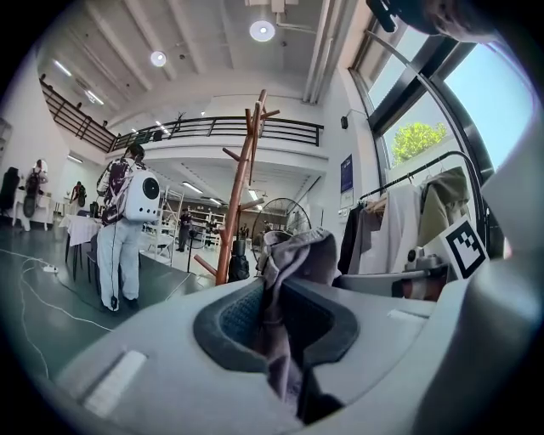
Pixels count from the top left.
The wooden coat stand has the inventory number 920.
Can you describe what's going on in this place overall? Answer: This is a bright, high-ceilinged indoor space with an upper level behind a dark railing and large windows on the right. A person wearing a white pack on their back stands on the left, and other figures can be seen further back. In the foreground, a gripper holds a piece of greyish fabric, with a wooden coat stand and hanging clothes beyond it.
Does the coat rack at (241, 178) or the spot at (292, 260) sit farther from the camera? Tell me briefly. Answer: The coat rack is the farther one.
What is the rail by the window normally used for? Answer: It is used for hanging up clothes.
Based on this photo, what's the distance between the coat rack at (241, 178) and the spot at (259, 144)? A rough figure will do. Tell me briefly. Answer: Approximately 8 feet.
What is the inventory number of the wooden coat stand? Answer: The wooden coat stand's inventory number is 920.
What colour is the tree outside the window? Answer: Yellow-green
